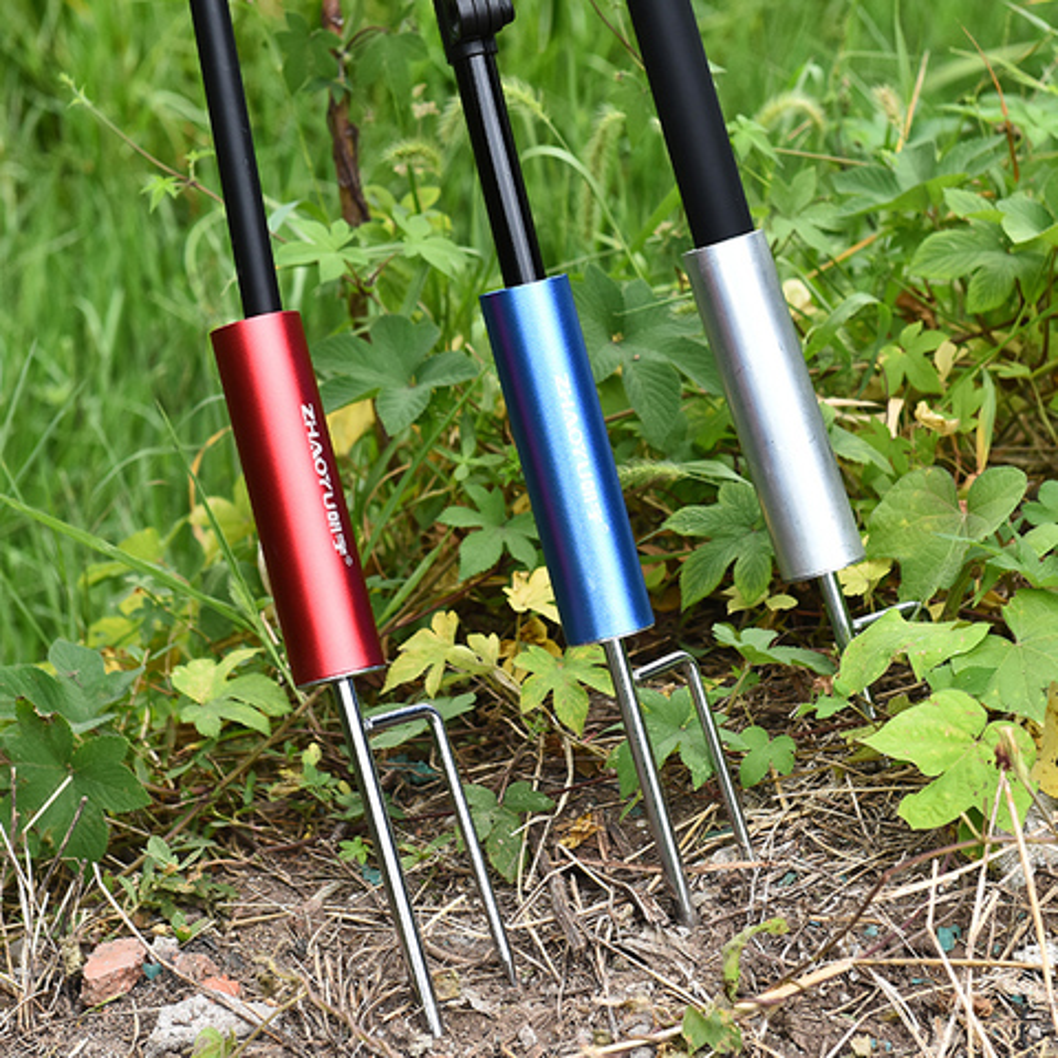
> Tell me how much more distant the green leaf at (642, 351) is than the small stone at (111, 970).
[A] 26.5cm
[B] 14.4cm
B
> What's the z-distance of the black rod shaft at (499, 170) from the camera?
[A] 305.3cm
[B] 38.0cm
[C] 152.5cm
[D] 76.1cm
D
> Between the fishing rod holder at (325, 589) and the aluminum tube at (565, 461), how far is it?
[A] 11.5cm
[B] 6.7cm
A
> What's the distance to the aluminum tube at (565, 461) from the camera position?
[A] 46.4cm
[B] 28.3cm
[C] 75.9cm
C
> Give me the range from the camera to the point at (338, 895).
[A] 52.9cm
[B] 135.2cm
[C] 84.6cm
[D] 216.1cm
C
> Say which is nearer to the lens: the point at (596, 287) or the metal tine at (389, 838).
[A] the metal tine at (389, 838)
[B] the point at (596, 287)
A
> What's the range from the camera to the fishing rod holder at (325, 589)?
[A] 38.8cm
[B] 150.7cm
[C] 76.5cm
C
